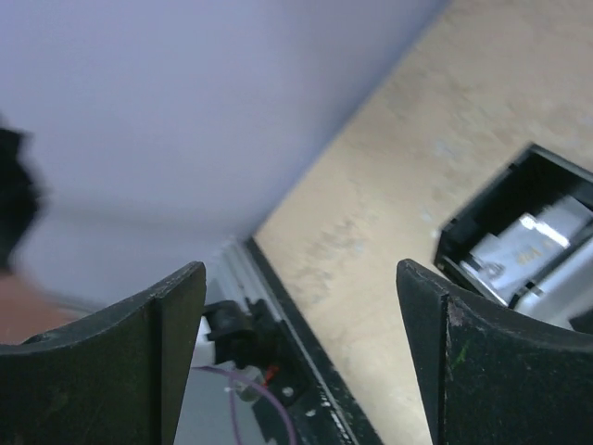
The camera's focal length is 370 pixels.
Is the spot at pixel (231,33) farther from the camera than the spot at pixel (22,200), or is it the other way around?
The spot at pixel (231,33).

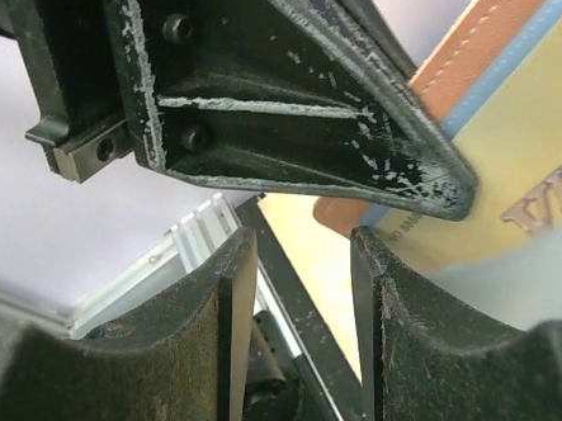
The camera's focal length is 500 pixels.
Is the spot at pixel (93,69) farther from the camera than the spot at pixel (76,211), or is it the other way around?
The spot at pixel (76,211).

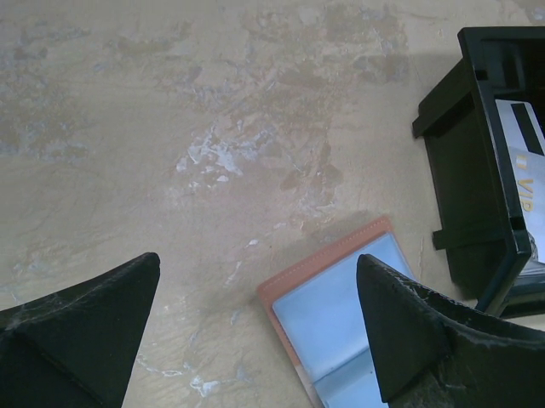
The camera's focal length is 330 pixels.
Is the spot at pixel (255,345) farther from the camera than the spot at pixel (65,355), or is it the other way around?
The spot at pixel (255,345).

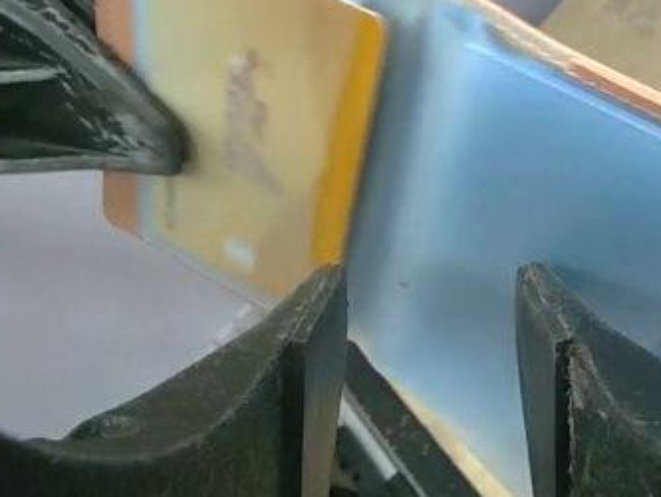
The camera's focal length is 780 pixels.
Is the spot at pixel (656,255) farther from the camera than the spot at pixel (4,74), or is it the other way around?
The spot at pixel (4,74).

